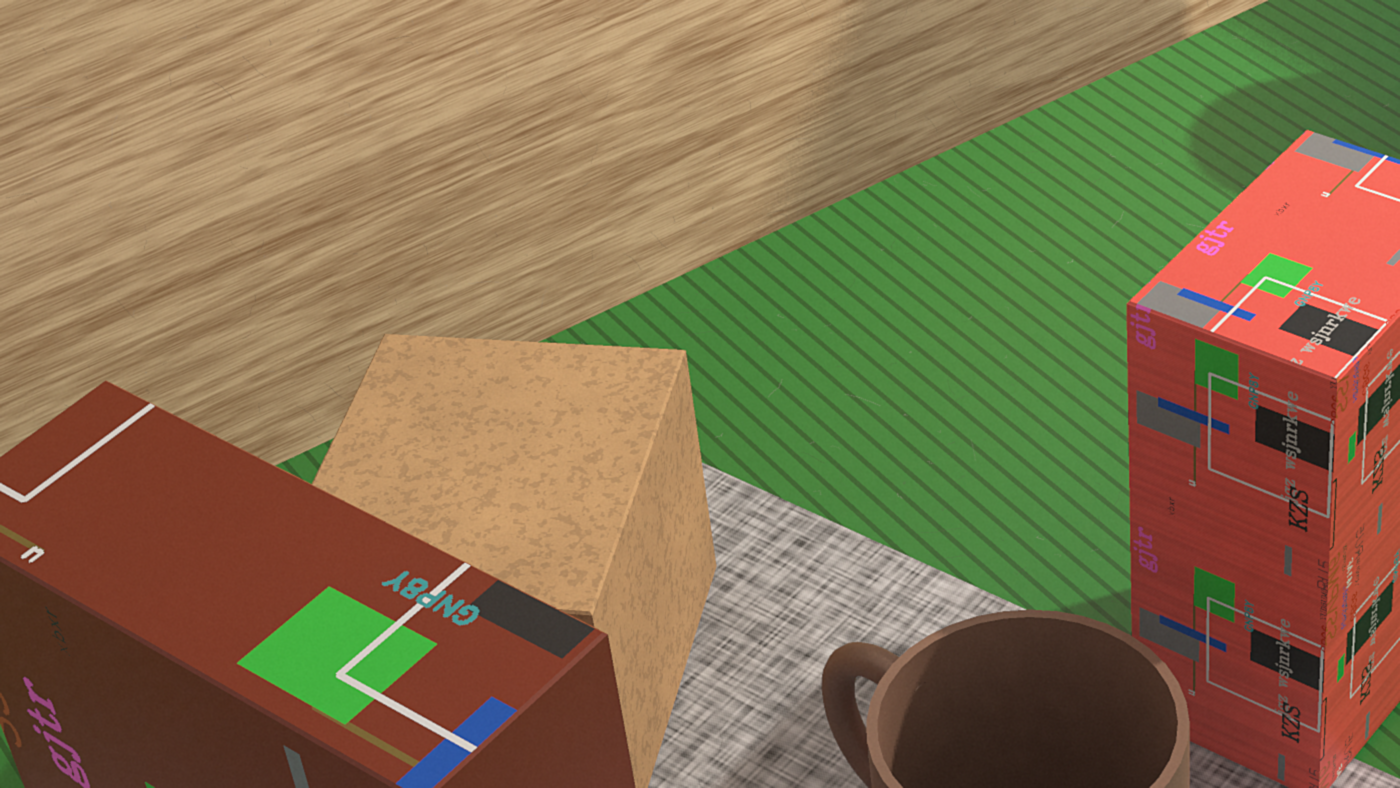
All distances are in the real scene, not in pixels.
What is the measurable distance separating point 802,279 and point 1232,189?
0.171 metres

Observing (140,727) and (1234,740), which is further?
(1234,740)

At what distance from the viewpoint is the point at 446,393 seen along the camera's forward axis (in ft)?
2.896

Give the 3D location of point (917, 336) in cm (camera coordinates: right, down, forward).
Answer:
(8.0, -2.1, 103.5)

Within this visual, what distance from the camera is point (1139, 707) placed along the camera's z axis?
0.788 metres

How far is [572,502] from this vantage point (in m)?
0.836

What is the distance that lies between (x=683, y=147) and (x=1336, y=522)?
0.632m

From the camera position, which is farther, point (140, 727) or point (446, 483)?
point (446, 483)

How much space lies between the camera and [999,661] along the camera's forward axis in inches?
31.50

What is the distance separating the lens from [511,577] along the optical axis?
0.813 m

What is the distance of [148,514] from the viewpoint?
2.166 ft

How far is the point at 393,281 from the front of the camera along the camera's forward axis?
4.262ft

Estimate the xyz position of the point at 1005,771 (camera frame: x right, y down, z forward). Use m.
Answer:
(0.090, 0.112, 0.829)

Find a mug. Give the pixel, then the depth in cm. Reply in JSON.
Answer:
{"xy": [1011, 708], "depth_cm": 81.3}

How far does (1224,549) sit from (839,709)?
0.122m

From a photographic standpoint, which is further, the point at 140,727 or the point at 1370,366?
the point at 1370,366

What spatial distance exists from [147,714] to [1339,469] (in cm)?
32.5

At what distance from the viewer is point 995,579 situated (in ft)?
3.055
